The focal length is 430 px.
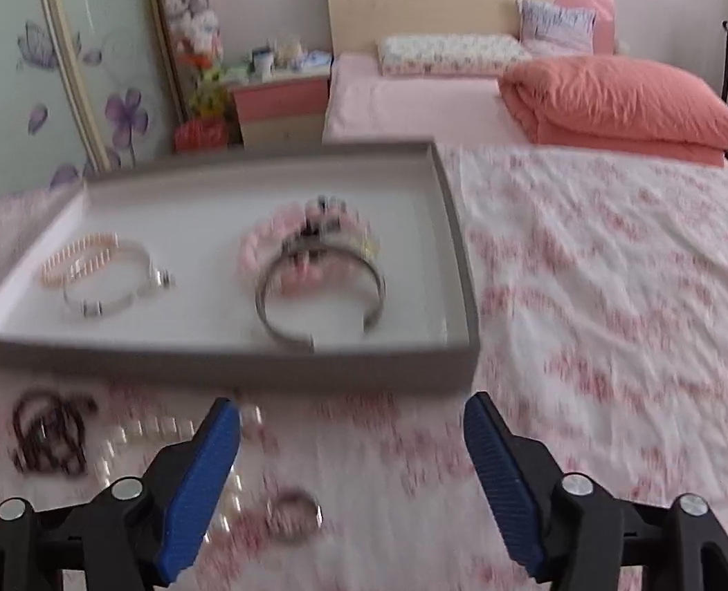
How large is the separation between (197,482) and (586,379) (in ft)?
0.583

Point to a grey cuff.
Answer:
[320,294]

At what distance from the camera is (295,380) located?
17.8cm

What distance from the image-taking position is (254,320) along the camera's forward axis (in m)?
0.227

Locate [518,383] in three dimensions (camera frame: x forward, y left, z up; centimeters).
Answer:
(18.6, -7.2, -4.1)

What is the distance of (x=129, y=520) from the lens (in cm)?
6.1

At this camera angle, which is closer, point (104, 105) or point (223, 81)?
point (104, 105)

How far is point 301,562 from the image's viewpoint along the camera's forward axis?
13.5cm

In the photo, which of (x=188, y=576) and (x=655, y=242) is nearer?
(x=188, y=576)

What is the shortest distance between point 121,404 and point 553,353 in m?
0.220

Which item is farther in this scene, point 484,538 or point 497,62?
point 497,62

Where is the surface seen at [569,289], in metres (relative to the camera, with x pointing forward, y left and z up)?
(0.230, -0.121, 0.004)

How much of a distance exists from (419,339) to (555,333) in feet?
0.237

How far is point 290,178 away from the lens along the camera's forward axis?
331 mm

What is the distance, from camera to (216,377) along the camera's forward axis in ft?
0.595

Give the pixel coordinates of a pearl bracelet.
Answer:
[140, 433]

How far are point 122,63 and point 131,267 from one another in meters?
1.777

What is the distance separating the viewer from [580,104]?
88.8 cm

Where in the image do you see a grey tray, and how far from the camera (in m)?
(216, 367), 0.175 m

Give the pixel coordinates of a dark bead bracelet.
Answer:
(50, 433)

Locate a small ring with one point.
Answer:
[295, 516]

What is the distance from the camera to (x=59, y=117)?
1.130 m
